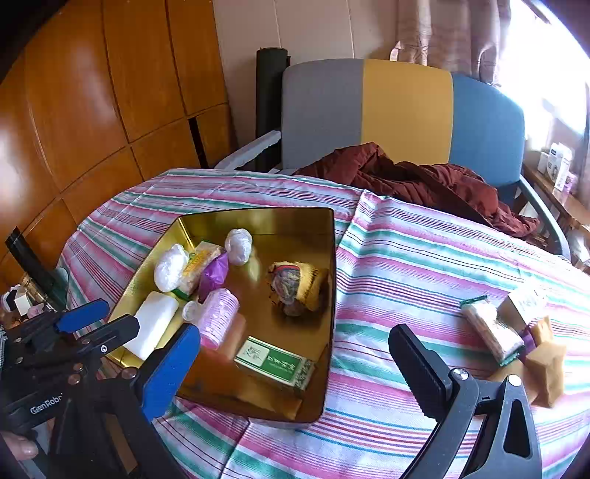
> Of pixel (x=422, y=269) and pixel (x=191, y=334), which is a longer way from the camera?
Pixel (x=422, y=269).
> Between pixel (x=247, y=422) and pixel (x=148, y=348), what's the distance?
15.2 centimeters.
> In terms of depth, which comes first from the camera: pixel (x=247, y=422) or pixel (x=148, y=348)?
Pixel (x=247, y=422).
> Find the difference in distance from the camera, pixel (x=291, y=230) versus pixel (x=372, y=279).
7.0 centimeters.
